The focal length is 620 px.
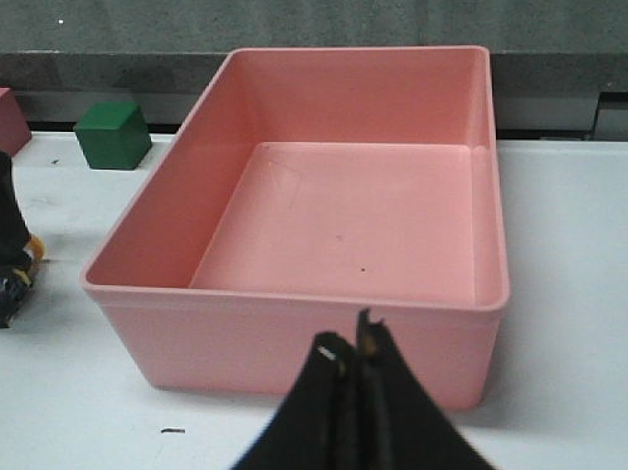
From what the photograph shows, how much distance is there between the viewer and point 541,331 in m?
0.42

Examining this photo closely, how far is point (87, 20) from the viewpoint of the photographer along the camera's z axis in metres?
0.69

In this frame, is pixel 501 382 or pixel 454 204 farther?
pixel 454 204

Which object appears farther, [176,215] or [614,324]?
[176,215]

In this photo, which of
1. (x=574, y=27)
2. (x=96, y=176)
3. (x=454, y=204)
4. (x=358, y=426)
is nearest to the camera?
(x=358, y=426)

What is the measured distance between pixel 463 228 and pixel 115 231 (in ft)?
0.90

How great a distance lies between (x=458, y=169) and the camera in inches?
22.50

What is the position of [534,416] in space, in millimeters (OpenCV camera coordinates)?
(133, 110, 377)

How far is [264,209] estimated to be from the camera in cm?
55.4

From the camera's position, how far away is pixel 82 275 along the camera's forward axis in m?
0.36

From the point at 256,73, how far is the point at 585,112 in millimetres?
316

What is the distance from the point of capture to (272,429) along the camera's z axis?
0.08 m

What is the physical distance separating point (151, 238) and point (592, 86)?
40.2 cm

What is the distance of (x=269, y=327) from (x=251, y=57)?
31.6cm

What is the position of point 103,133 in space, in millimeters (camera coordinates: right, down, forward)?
(-201, -98, 604)

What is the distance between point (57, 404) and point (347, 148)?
0.34 meters

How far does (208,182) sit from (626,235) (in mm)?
341

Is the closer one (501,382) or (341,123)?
(501,382)

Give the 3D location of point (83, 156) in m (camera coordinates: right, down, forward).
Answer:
(-0.239, -0.082, 0.658)

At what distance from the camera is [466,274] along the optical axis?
0.47 metres

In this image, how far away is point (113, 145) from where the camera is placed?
24.06 inches

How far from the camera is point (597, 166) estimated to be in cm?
55.6

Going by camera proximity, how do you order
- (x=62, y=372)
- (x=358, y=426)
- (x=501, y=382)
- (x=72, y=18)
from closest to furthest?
(x=358, y=426) → (x=501, y=382) → (x=62, y=372) → (x=72, y=18)
